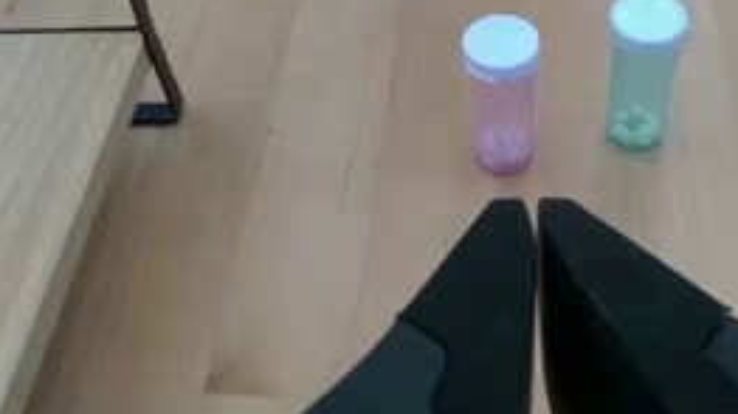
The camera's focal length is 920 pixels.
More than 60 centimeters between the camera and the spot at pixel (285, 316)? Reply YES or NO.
NO.
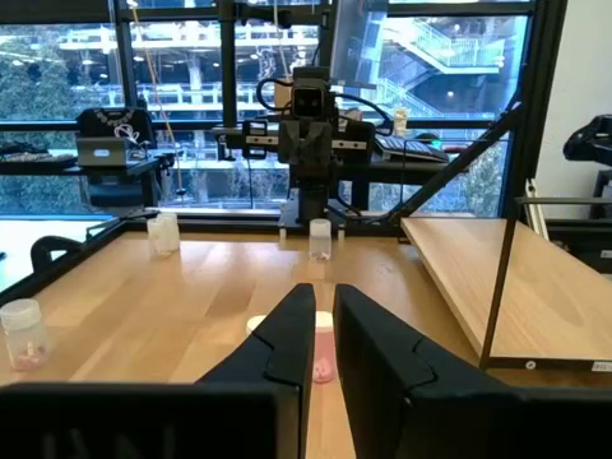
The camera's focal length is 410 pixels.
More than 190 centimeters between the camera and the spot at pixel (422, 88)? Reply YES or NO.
YES.
